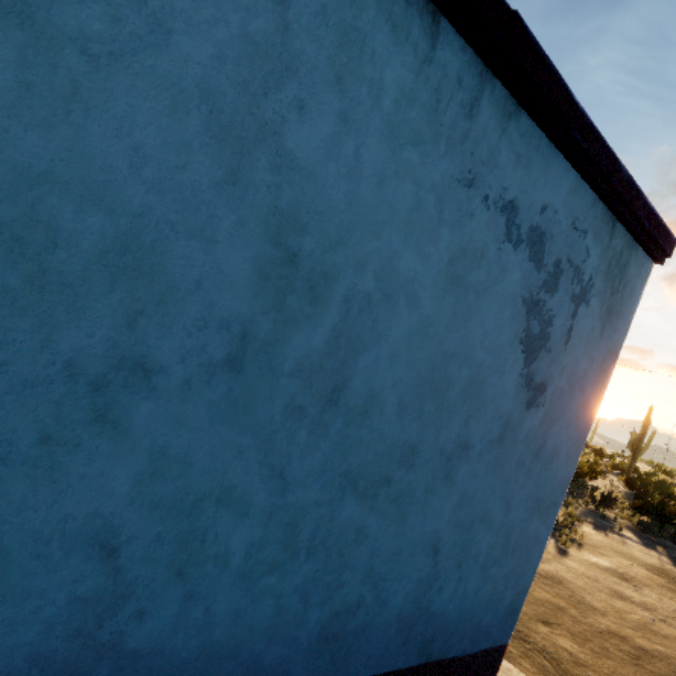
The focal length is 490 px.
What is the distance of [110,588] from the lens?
2056 mm

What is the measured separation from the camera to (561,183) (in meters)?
3.74

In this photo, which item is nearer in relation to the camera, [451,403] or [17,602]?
[17,602]

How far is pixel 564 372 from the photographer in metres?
4.34

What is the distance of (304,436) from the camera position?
264cm

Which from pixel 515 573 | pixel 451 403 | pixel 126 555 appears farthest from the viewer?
pixel 515 573

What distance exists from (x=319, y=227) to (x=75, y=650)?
2306 millimetres

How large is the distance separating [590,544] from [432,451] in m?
15.4

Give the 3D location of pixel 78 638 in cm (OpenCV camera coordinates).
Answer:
(-118, 137, 199)

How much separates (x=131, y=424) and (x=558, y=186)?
3304mm

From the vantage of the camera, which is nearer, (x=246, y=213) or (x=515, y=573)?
(x=246, y=213)

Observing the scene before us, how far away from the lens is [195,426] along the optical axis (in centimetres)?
221

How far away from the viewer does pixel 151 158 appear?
6.34ft

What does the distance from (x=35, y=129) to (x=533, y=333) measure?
11.3 feet

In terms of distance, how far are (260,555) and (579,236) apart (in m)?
3.37

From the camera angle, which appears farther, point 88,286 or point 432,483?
point 432,483

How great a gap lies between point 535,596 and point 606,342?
6.45 m

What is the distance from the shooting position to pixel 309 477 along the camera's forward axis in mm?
2709

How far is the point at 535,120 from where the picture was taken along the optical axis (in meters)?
3.39

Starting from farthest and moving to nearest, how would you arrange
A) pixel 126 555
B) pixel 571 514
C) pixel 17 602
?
pixel 571 514 > pixel 126 555 > pixel 17 602

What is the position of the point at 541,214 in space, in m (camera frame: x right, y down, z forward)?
(1.42, -0.84, 3.67)

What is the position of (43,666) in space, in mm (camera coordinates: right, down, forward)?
(-1305, 1453, 1909)

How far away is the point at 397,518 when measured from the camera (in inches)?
129
